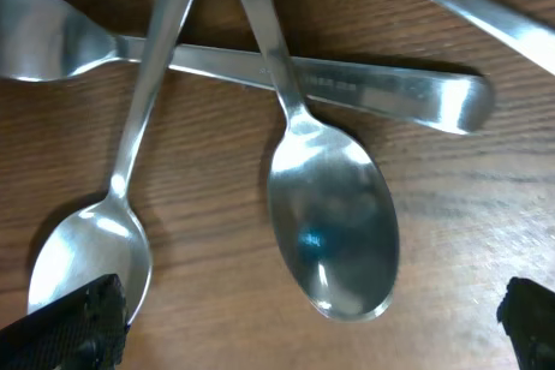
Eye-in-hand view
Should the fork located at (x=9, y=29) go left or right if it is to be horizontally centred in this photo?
Right

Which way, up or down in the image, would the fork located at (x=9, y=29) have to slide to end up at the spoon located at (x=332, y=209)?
Down

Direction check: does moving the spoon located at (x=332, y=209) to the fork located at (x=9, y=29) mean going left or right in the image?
Left

